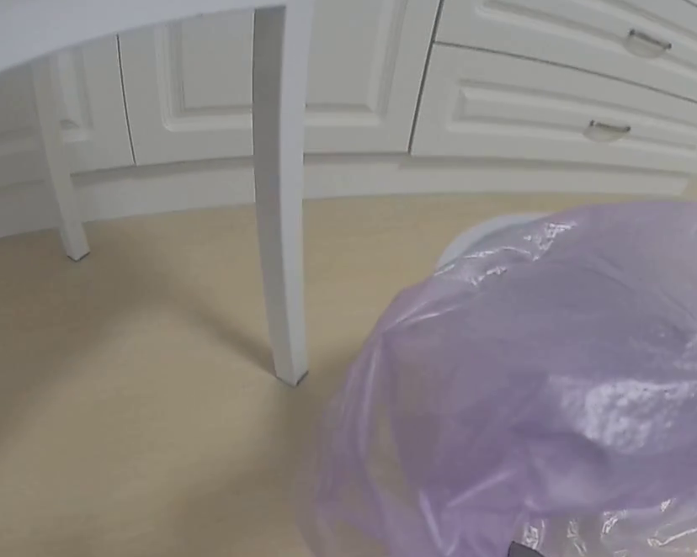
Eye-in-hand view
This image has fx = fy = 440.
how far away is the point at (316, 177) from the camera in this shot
27.8 in
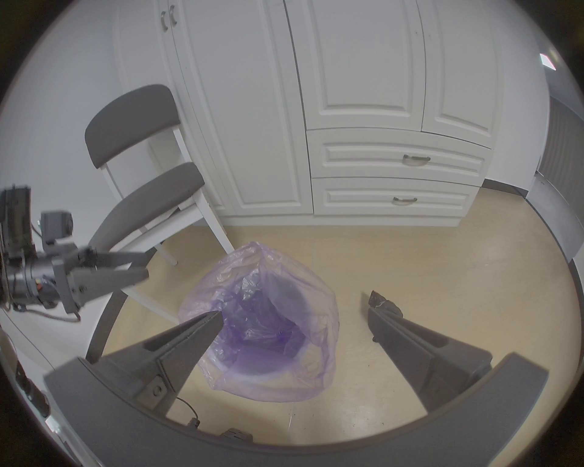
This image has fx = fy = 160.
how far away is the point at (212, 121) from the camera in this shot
18.4 in
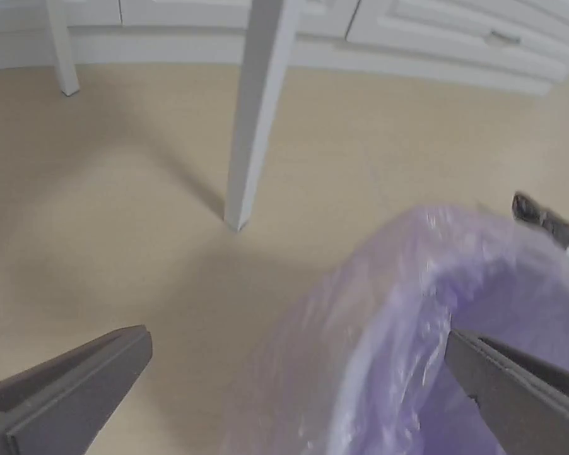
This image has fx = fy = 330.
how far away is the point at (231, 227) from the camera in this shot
16.5 in
